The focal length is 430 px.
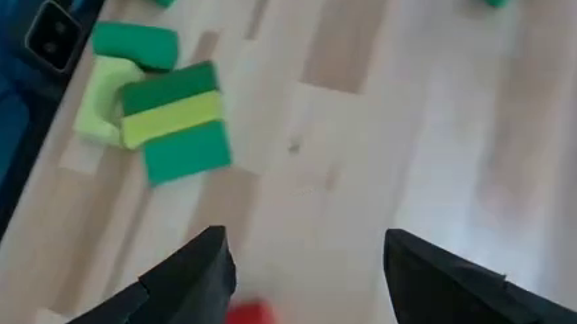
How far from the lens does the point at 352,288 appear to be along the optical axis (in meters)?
0.27

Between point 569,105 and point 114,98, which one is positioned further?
point 114,98

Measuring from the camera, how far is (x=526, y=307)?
0.217 feet

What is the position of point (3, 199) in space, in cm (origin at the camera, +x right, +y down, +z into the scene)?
(-22.5, 2.9, 32.5)

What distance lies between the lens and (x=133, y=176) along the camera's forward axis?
12.43 inches

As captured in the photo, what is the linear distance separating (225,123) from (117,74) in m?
0.09

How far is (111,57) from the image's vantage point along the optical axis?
31.9 cm

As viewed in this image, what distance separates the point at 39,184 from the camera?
1.064 ft

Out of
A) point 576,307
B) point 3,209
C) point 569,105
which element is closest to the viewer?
point 576,307

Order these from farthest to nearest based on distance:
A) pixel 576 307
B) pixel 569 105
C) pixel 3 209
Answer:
1. pixel 3 209
2. pixel 569 105
3. pixel 576 307

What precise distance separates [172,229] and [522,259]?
22.8 centimetres

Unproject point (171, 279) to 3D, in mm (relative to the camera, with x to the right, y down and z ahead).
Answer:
(-21, 21, 74)

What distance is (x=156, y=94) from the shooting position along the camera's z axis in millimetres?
316

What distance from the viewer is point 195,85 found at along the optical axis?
31.4 cm

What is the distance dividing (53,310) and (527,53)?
37.8 cm

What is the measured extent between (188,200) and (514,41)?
253 mm

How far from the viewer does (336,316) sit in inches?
10.68

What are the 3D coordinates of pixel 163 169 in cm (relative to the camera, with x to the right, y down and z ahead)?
(-8.9, 0.6, 30.0)

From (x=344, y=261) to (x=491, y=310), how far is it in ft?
0.72

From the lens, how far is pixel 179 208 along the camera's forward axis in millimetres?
304

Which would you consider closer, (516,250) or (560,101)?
(516,250)

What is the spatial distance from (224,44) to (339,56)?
9.0 centimetres

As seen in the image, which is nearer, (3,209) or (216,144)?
(216,144)
